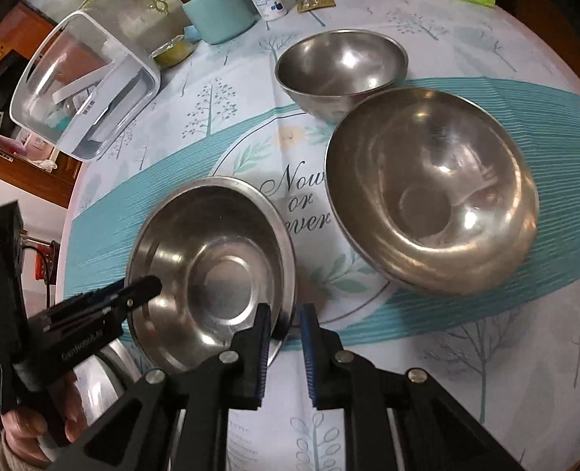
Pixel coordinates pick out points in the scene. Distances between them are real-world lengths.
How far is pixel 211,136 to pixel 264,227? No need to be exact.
approx. 17 centimeters
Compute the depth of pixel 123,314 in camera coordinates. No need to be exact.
approx. 12 centimeters
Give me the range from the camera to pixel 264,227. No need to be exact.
approx. 15 centimeters
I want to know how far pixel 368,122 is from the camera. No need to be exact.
approx. 12 centimeters
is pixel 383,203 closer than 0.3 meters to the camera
yep
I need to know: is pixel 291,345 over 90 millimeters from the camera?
yep
